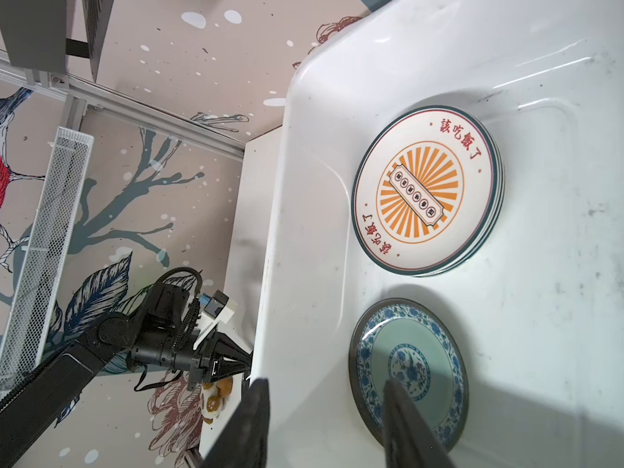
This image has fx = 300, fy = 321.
Question: Camera-to-spot at pixel (427,242) range?
Answer: 32.5cm

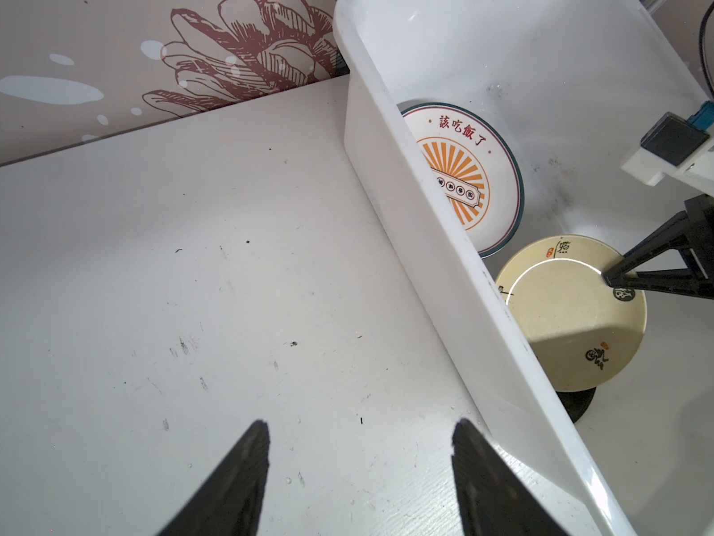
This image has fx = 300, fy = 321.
Question: Camera-to-spot at pixel (176,223) range?
Answer: 30.1cm

